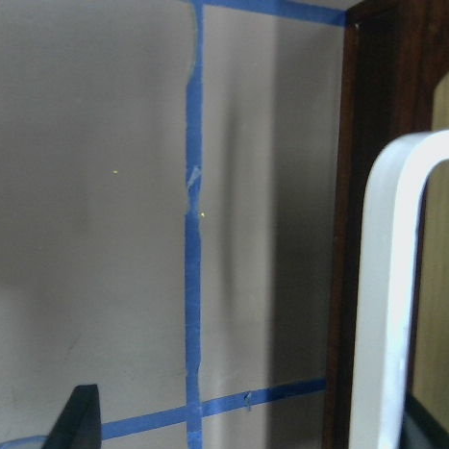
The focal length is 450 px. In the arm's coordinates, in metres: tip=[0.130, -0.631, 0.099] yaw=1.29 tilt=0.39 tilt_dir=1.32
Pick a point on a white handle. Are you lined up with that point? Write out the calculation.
White handle: at (387, 287)
Where the gripper would land: (151, 316)
Error right in the image ≈ 0.033 m
Error up in the image ≈ 0.043 m
Image right, in the arm's axes = (cos(yaw), sin(yaw)) = (cos(1.29), sin(1.29)) = (0.277, 0.961)
Image up, in the arm's axes = (-sin(yaw), cos(yaw)) = (-0.961, 0.277)
Move = error right × image right + error up × image up = 0.033 × (0.277, 0.961) + 0.043 × (-0.961, 0.277) = (-0.032, 0.044) m
Goal = tip + move = (0.130, -0.631) + (-0.032, 0.044) = (0.098, -0.587) m
Length of the move = √((-0.032)² + 0.044²) = 0.054 m
Lined up (within 0.02 m)? 0.054 ≥ 0.02, so no
